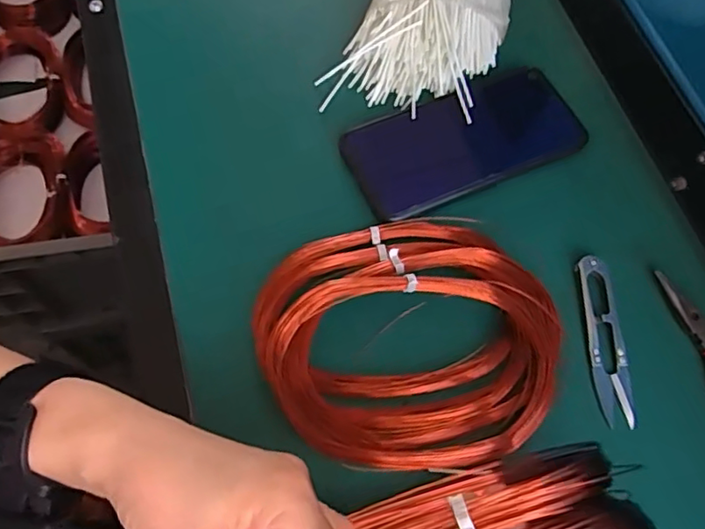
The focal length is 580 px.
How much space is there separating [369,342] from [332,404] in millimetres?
44

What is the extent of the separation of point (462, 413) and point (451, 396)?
0.50 inches

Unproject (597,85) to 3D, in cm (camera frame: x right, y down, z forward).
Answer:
(18.3, -13.4, 45.0)

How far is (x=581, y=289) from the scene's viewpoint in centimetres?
37.8

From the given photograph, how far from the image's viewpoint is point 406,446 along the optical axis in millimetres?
328

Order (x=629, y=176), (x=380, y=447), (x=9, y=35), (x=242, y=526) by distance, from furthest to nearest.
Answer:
(x=9, y=35), (x=629, y=176), (x=380, y=447), (x=242, y=526)

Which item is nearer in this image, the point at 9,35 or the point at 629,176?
the point at 629,176

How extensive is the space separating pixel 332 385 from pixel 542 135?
0.23 metres

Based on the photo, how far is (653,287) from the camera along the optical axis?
0.38 m

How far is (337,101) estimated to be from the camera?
17.00 inches

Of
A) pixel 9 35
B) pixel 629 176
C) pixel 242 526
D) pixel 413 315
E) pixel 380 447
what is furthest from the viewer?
pixel 9 35

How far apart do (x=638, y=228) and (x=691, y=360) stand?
90mm

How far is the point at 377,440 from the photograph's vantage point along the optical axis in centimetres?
32.9

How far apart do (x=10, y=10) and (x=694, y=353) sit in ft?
3.14

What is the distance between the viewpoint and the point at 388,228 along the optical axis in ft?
1.25

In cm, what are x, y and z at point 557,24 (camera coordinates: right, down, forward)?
(16.4, -19.3, 47.9)

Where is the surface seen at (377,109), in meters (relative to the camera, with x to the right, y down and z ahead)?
(0.018, -0.114, 0.431)

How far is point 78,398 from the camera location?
0.837 feet

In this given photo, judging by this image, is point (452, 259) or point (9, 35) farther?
point (9, 35)

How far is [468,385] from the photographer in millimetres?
347

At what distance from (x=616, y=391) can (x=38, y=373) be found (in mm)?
315

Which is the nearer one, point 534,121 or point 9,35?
point 534,121

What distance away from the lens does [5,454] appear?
245 millimetres
